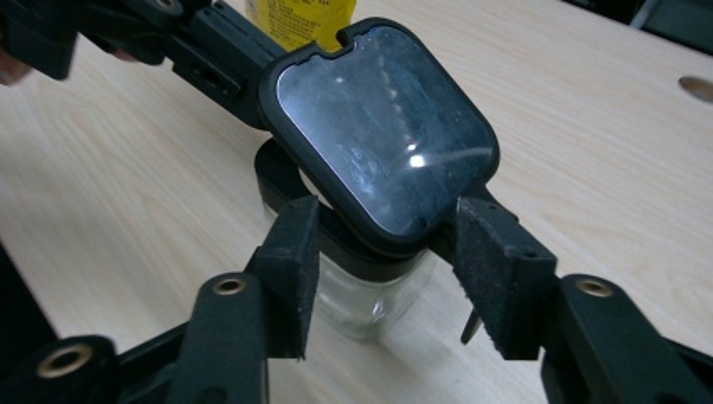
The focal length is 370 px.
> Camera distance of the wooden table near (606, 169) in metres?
The depth is 0.277 meters.
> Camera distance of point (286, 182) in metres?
The depth is 0.124 meters.
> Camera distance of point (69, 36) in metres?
The depth is 0.141 meters.
